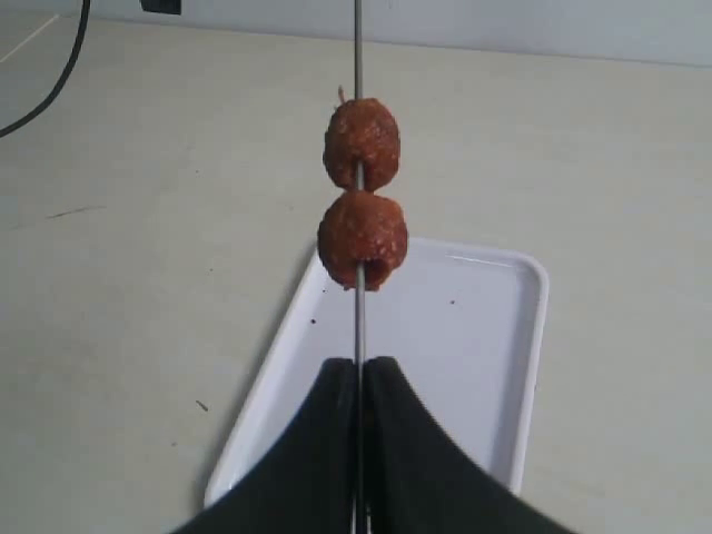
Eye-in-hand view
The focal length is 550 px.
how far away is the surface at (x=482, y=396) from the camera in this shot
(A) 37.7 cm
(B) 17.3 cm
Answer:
(A) 37.7 cm
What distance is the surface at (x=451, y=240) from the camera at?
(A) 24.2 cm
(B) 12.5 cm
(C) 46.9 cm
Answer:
(C) 46.9 cm
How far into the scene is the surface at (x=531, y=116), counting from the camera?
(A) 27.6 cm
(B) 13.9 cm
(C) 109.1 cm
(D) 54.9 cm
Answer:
(D) 54.9 cm
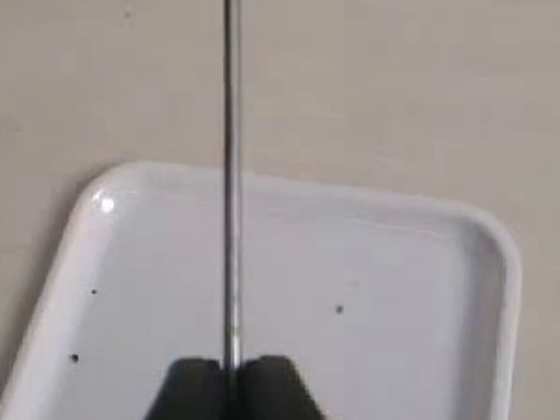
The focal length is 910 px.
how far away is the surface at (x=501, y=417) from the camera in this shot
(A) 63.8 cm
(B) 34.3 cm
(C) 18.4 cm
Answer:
(B) 34.3 cm
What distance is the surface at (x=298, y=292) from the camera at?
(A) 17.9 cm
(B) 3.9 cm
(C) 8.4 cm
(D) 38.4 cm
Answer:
(D) 38.4 cm
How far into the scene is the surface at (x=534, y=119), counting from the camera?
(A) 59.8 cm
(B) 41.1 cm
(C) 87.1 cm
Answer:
(B) 41.1 cm
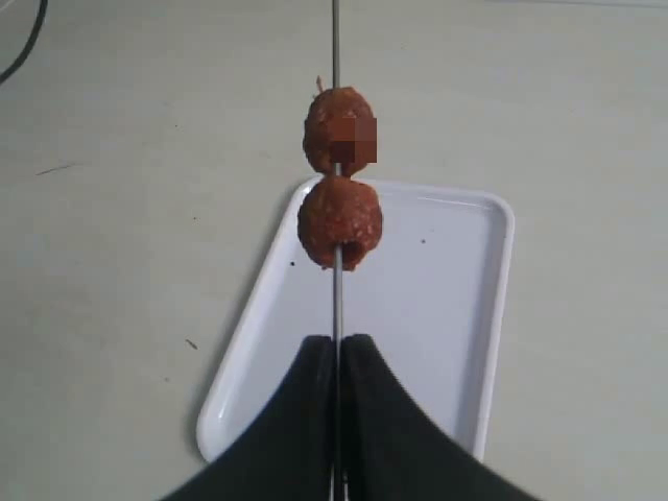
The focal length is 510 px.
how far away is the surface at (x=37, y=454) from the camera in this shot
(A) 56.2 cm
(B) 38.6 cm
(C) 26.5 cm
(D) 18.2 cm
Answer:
(B) 38.6 cm
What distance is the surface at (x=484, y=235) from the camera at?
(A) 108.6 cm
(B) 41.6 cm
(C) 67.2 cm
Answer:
(B) 41.6 cm
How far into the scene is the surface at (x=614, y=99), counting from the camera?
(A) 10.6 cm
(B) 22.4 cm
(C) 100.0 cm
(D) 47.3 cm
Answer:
(D) 47.3 cm
